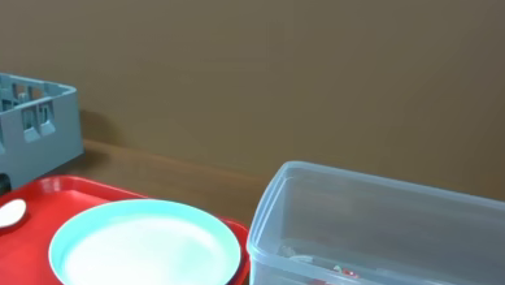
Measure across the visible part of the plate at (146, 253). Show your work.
True size ≈ 17.8 cm
Edge pixels: (49, 258), (239, 258)
Apparent size = 239 − 49 = 190 px
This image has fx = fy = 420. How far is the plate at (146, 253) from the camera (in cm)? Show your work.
Depth = focal length × true size ÷ apparent size = 420 × 17.8 ÷ 190 = 39.3 cm
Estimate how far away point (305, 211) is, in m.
0.43
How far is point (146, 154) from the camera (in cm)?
67.8
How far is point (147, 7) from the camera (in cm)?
59.3
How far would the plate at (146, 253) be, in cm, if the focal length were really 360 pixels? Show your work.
Depth = focal length × true size ÷ apparent size = 360 × 17.8 ÷ 190 = 33.7 cm
